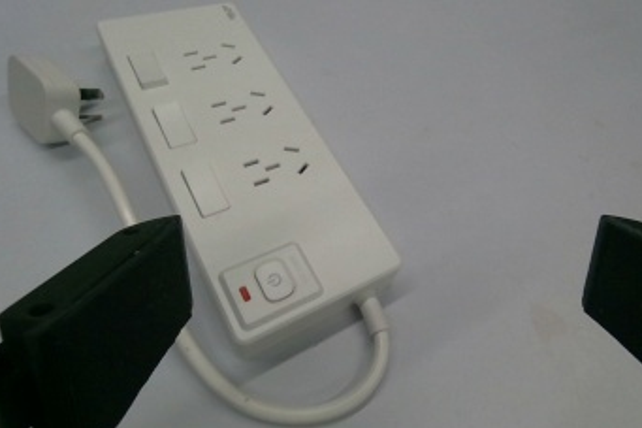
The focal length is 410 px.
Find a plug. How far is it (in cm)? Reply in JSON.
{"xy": [48, 98], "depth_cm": 19.5}
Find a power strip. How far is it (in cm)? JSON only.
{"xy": [294, 251], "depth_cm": 18.7}
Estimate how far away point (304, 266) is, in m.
0.184
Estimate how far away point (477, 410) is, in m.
0.192
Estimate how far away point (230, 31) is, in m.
0.254
